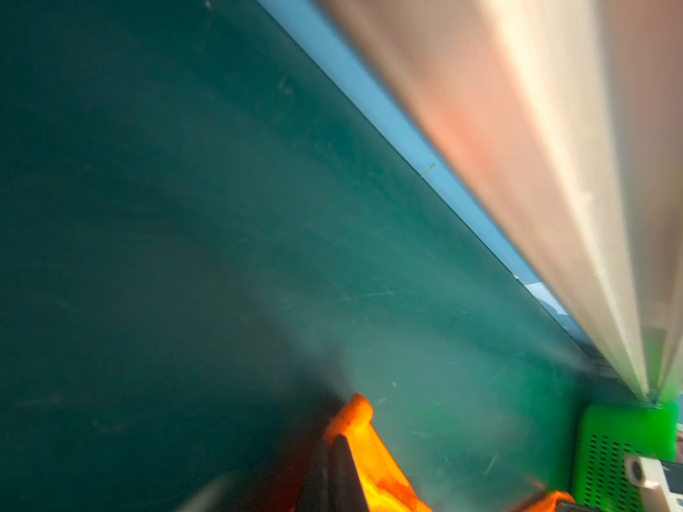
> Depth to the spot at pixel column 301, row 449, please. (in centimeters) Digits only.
10.1
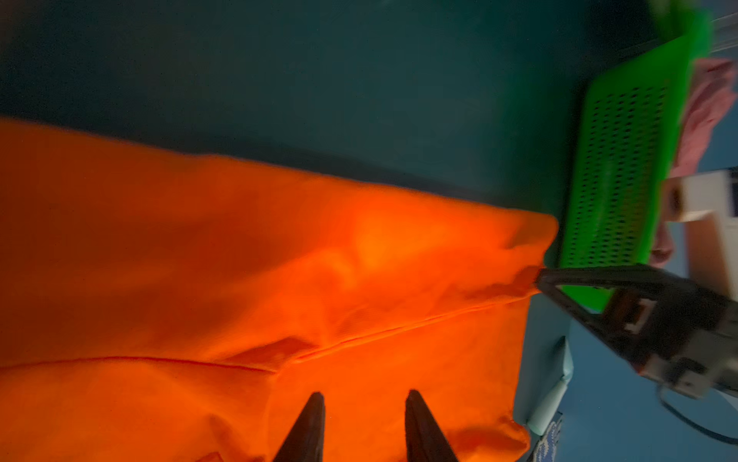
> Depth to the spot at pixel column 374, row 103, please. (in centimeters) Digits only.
15.2
